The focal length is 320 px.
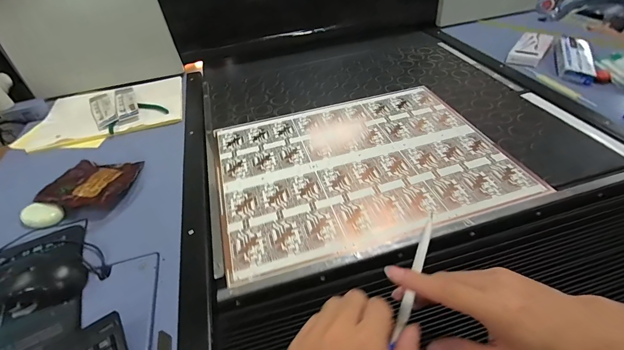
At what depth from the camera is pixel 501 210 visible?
45.8cm

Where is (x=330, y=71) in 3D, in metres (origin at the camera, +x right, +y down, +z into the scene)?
(0.048, -0.277, 0.845)

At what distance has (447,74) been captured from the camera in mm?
786

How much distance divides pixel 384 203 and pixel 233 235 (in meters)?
0.234

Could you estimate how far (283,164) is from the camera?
576 millimetres

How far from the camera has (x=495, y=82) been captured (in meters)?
0.750

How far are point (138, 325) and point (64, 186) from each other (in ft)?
1.224

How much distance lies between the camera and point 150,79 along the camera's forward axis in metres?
0.907

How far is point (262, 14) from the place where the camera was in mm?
1455

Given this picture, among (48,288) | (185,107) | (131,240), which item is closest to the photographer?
(48,288)

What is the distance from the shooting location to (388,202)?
48.9cm

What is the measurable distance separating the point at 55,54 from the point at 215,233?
745 millimetres

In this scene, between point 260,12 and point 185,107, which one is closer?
point 185,107

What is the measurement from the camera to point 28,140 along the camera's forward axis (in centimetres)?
69.2

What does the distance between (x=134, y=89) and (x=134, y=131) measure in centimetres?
21.3

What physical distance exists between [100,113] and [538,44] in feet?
3.629

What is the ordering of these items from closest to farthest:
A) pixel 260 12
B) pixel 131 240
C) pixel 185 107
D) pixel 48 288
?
pixel 48 288, pixel 131 240, pixel 185 107, pixel 260 12

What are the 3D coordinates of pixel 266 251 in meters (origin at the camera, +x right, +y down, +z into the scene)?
(-0.063, 0.106, 0.438)

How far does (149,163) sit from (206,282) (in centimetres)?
32.2

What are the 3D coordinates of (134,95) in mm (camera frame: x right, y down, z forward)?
(-446, -200, 797)

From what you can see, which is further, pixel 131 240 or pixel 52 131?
pixel 52 131

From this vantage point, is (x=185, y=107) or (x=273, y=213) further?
(x=185, y=107)

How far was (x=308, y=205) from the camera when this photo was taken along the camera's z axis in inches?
19.53
